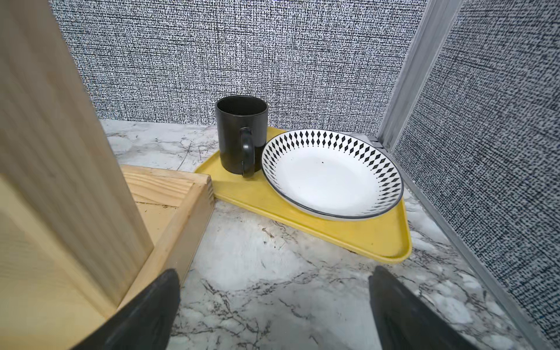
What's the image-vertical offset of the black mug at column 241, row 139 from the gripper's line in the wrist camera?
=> A correction of 0.010 m up.
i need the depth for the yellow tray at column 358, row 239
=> 0.230 m from the camera.
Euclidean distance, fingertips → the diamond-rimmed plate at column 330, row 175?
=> That's about 0.239 m.
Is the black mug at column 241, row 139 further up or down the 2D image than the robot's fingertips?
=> In the 2D image, the black mug at column 241, row 139 appears further up.
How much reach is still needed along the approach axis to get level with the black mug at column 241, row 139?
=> I'd say 0.174 m.
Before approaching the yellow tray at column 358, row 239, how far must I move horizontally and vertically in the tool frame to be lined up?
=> Move 0.098 m right and 0.083 m down.
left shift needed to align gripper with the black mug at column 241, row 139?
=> Yes.
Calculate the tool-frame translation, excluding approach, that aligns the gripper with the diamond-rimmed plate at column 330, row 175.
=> Shift 0.089 m right and 0.059 m down.
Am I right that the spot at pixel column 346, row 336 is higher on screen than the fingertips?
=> No.
